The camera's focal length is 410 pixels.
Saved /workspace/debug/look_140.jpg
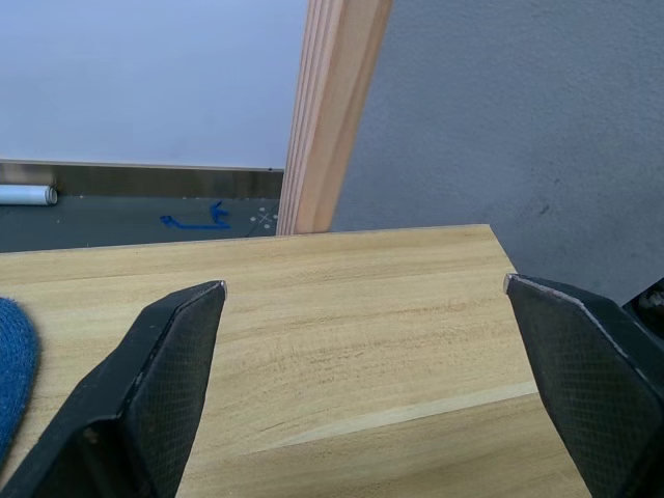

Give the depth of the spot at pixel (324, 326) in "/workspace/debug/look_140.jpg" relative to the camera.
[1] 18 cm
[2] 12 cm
1
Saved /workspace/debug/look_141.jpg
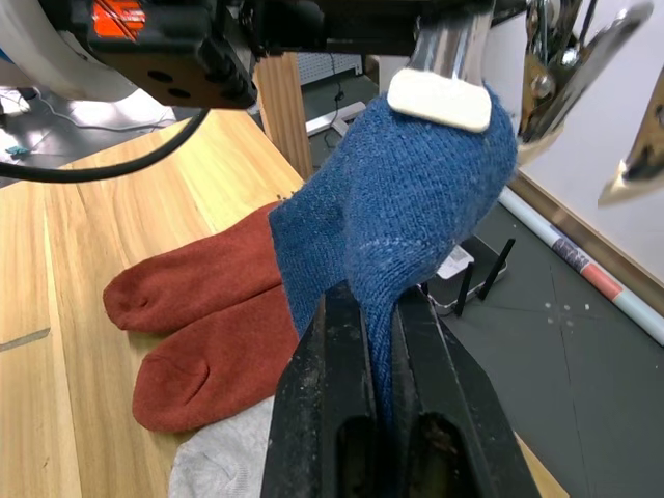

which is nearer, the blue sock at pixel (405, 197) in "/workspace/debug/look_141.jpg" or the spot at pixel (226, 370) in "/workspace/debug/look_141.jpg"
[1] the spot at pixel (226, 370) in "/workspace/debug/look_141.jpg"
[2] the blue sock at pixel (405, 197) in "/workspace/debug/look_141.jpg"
2
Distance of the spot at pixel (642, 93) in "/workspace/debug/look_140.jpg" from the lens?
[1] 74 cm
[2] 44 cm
2
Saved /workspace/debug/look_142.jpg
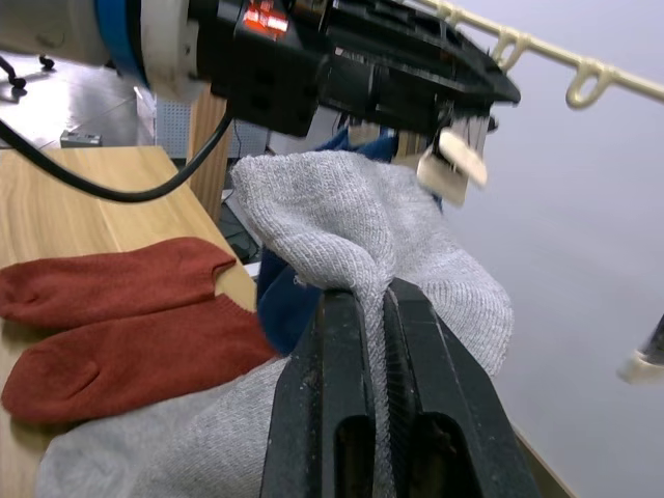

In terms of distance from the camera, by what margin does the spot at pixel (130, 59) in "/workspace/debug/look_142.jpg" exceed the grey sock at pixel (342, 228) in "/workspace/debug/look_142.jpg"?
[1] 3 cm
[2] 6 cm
1
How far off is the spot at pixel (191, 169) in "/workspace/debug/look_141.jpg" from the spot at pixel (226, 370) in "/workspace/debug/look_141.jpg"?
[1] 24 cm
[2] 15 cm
1
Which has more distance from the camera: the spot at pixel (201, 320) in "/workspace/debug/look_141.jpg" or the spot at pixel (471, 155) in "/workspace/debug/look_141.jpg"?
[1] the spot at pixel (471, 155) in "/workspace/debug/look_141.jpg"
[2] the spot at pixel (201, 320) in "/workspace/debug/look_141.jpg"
2
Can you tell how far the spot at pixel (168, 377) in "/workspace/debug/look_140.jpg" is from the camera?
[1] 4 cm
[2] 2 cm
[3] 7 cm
3
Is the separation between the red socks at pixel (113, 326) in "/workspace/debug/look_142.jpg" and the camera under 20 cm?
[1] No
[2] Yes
1
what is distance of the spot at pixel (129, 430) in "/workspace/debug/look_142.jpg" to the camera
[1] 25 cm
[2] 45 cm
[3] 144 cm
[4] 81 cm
1
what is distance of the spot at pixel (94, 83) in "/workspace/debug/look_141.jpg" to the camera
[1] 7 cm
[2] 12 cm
2
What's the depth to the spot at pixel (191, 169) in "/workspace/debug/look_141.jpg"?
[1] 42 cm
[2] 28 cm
1
